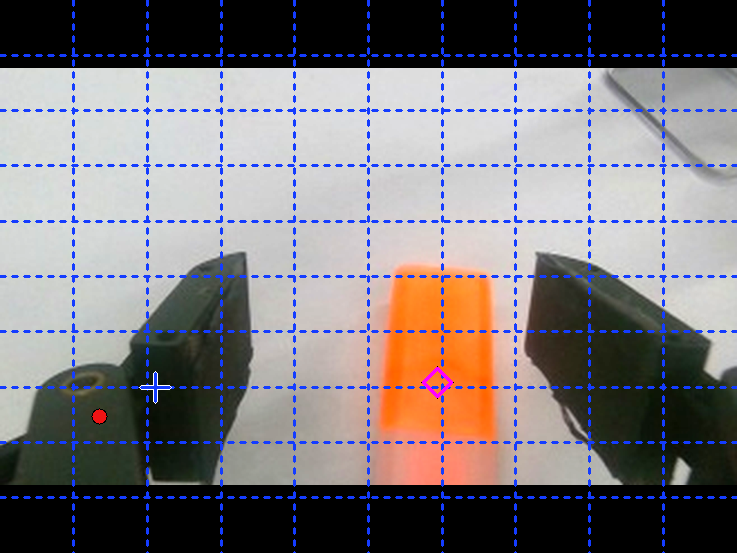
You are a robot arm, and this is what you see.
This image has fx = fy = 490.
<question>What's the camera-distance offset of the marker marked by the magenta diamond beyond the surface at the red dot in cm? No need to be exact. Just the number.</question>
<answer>5</answer>
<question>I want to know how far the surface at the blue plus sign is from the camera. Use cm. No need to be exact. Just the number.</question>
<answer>6</answer>
